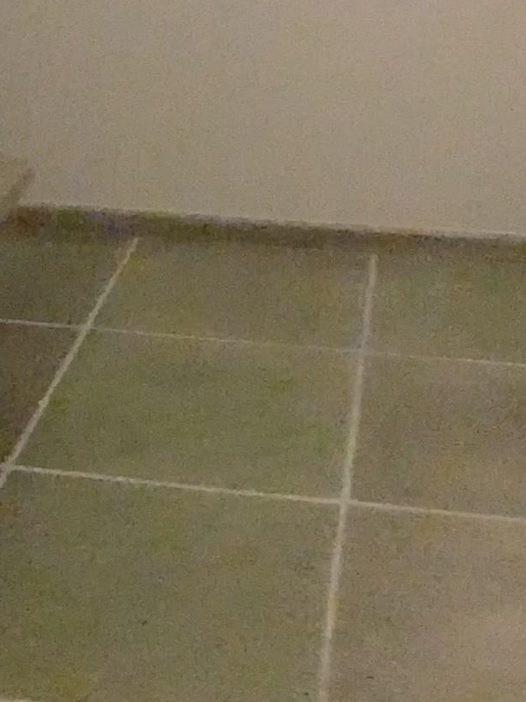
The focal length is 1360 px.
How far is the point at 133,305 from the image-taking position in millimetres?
3443

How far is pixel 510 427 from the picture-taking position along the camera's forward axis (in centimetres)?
293

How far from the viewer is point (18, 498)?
2579 millimetres

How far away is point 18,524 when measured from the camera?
2.50 m

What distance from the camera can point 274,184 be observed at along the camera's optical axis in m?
3.84

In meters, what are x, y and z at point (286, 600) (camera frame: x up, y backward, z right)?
(-0.43, -2.34, 0.04)

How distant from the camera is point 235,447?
281 cm

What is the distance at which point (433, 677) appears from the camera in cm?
217

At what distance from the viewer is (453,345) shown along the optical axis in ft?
10.8

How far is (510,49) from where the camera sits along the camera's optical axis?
3.62m
